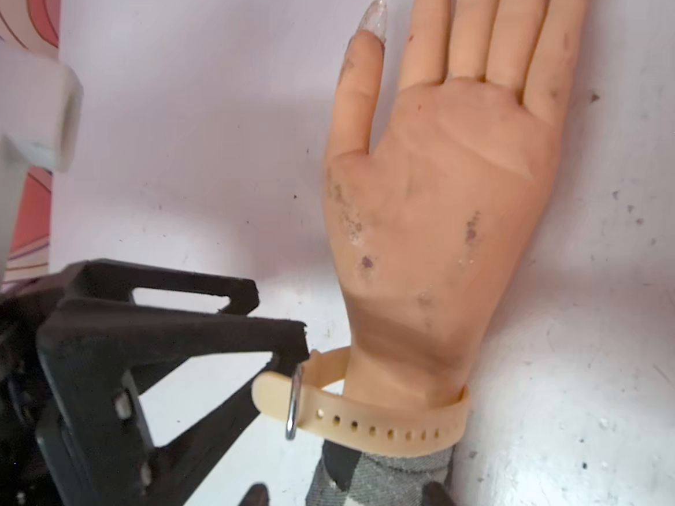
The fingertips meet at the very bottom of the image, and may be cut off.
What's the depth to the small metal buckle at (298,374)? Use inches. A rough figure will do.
5 inches
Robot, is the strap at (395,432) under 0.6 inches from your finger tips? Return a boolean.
false
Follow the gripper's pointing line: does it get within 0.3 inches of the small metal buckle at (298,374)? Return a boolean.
false
